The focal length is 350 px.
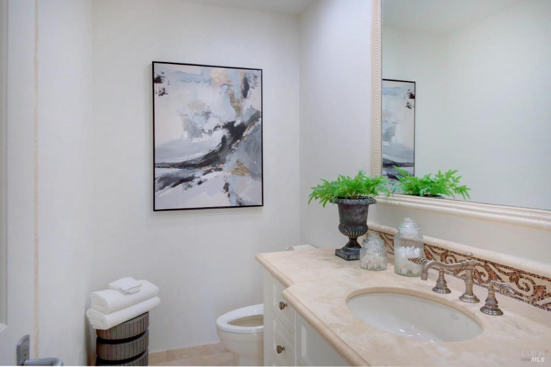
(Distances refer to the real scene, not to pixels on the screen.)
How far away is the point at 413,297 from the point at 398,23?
1240mm

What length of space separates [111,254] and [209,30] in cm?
171

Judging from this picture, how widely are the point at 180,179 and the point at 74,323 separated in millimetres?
1046

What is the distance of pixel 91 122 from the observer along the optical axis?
2.21 meters

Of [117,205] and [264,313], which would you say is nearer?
[264,313]

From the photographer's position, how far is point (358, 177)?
159cm

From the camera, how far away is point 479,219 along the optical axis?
123 cm

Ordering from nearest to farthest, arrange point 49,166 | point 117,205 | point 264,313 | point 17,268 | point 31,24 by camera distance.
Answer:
point 17,268 → point 31,24 → point 49,166 → point 264,313 → point 117,205

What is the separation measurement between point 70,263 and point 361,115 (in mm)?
1696

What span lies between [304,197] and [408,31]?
4.60 ft

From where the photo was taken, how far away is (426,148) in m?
1.49

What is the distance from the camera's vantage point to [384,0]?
5.63 feet

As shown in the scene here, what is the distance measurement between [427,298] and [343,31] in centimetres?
158

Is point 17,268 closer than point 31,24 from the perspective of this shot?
Yes

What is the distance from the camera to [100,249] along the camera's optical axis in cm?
229

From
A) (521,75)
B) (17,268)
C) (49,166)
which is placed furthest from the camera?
(49,166)

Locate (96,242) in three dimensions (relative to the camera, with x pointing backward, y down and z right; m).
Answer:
(-2.28, 0.39, -1.18)

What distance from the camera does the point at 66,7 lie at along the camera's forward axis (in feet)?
5.45

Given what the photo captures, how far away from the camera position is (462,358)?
780 mm

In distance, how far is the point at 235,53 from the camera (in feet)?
8.41

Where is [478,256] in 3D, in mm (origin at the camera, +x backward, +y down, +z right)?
(-1206, 255, 709)

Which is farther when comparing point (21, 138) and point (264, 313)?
point (264, 313)

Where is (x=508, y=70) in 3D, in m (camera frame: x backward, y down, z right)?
(-1.14, -0.37, 0.77)
